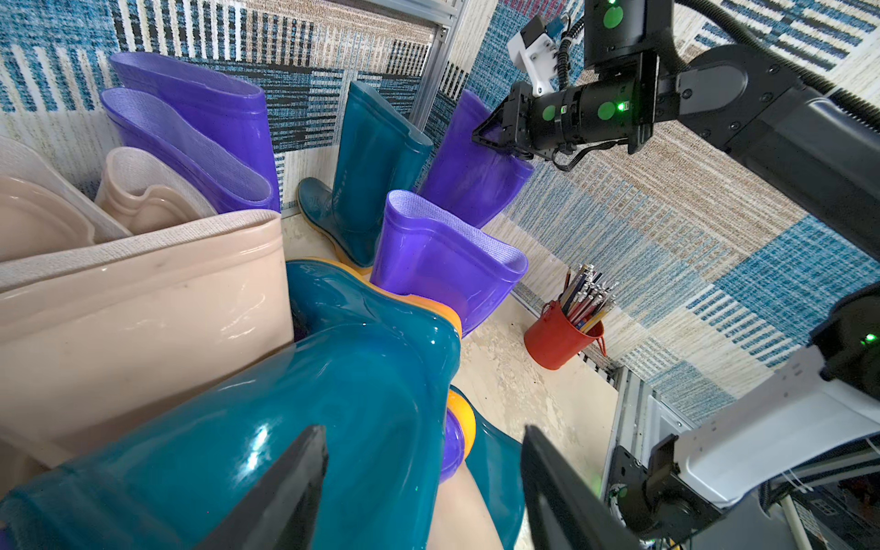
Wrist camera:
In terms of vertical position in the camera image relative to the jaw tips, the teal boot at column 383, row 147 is further up.
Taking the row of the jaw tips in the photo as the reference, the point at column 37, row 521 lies below it.
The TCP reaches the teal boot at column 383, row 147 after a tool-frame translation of 6 centimeters left, 3 centimeters up and 44 centimeters forward.
